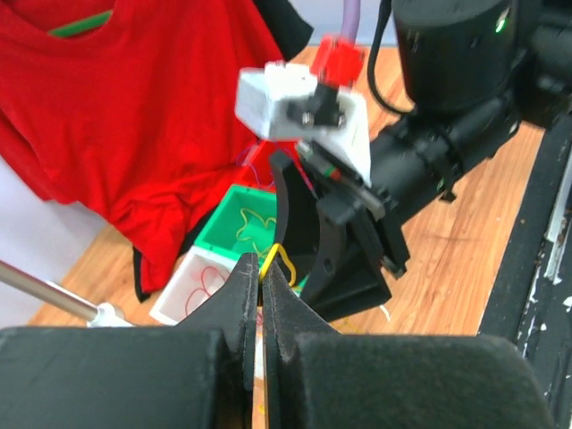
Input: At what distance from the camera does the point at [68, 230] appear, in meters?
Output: Roughly 0.732 meters.
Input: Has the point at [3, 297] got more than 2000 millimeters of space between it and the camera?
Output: no
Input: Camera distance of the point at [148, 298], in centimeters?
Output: Approximately 64.8 centimeters.
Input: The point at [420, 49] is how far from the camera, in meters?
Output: Roughly 0.194 meters from the viewpoint.
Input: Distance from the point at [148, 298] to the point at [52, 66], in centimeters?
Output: About 39.1 centimeters apart.
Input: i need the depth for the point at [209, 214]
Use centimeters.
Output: Its depth is about 70.3 centimeters.
